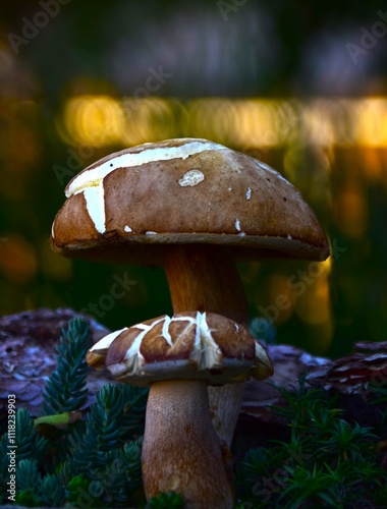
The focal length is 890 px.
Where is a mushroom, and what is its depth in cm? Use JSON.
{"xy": [188, 227], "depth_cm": 26.9}
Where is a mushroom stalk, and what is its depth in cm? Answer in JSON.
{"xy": [209, 295], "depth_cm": 31.1}
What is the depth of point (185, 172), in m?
0.280
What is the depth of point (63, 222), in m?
0.294
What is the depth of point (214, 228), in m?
0.269
